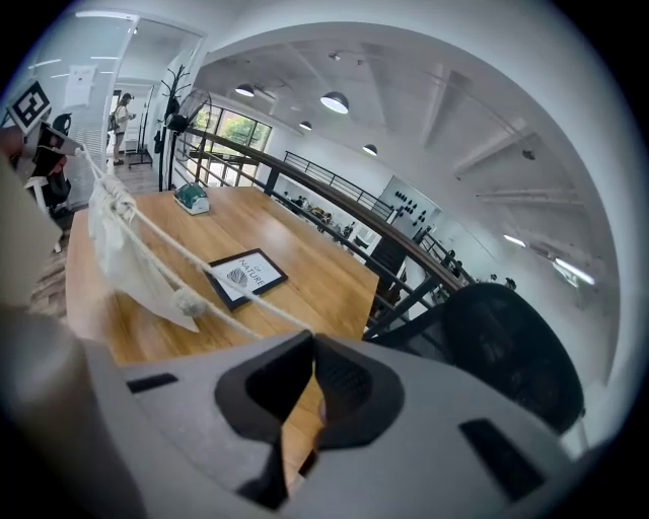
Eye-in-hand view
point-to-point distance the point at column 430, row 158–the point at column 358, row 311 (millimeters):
6287
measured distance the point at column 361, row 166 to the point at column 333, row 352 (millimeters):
6810
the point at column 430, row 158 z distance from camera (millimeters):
3957
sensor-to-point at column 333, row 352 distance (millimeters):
84
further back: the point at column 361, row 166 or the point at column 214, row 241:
point at column 361, row 166
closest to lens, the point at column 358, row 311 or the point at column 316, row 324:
point at column 316, row 324
